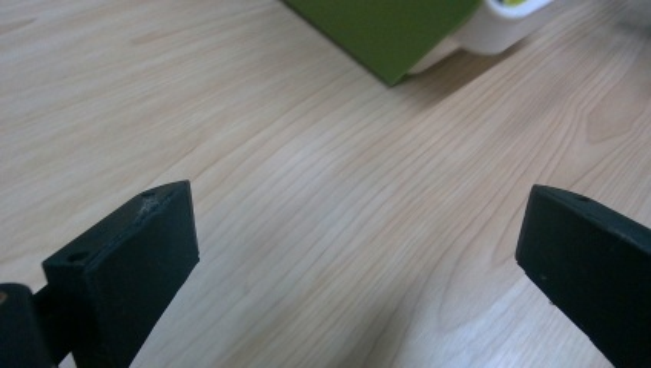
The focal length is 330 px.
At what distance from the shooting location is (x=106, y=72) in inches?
7.23

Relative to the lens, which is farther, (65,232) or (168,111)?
(168,111)

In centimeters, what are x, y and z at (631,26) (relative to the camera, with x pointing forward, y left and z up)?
(26.3, -24.2, 12.5)

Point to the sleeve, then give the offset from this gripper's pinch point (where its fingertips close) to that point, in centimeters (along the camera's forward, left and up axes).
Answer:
[384,31], offset (6.3, -2.2, 8.9)

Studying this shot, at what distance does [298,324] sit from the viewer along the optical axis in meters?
0.122

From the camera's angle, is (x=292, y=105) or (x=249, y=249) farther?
(x=292, y=105)

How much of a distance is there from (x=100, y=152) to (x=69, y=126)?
25 millimetres

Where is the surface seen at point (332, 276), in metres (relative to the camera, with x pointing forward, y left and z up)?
(0.133, -0.003, -0.037)

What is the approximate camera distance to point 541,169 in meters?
0.174

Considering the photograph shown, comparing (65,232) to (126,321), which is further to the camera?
(65,232)

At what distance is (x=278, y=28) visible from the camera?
0.220 meters

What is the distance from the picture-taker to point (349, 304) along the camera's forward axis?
128mm

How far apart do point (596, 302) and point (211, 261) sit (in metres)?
0.120

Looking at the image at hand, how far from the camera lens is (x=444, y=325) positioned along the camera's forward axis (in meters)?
0.127

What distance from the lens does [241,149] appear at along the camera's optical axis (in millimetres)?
163

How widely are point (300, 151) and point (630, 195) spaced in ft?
0.559

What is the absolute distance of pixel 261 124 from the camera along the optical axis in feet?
0.566

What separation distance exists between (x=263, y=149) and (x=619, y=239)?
0.446 feet
